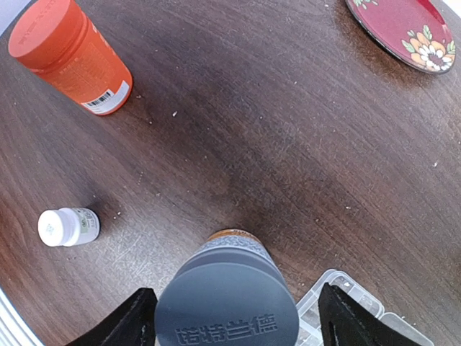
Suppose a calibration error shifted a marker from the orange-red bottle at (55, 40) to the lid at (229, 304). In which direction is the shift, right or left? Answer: right
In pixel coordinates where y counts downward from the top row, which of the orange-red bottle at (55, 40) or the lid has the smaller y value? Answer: the orange-red bottle
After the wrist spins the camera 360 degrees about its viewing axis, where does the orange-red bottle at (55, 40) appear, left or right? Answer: left
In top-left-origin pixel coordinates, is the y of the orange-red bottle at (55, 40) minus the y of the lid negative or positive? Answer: negative
